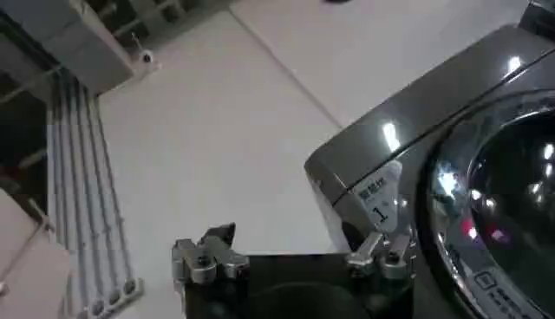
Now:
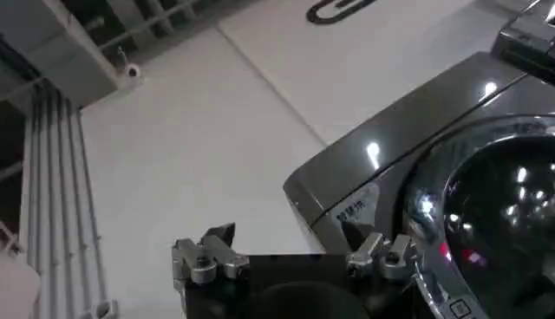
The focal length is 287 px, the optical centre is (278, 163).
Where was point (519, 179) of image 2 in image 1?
[546, 156]
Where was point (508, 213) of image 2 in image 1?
[533, 191]
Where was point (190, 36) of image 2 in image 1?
[202, 20]
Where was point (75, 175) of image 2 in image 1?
[96, 160]
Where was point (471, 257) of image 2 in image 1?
[494, 234]
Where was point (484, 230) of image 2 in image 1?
[509, 207]
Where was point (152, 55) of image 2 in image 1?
[164, 41]
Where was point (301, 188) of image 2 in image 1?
[322, 167]
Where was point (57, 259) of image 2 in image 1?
[85, 239]
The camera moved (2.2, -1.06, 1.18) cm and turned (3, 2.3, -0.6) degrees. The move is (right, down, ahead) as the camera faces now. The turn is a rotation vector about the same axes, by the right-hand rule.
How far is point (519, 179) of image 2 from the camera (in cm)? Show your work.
In image 1: (546, 156)
Lens distortion: small
Without the rotation = (546, 156) rotated by (-3, -2.3, 0.6) degrees = (525, 174)
Disparity in x = 525 - 519 = 6 px, too small to triangulate
Depth ≈ 58.1 cm
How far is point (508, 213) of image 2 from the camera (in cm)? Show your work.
In image 1: (533, 191)
Lens distortion: small
Without the rotation = (533, 191) rotated by (-3, -2.3, 0.6) degrees = (514, 208)
Disparity in x = 514 - 508 = 6 px, too small to triangulate
Depth ≈ 56.4 cm
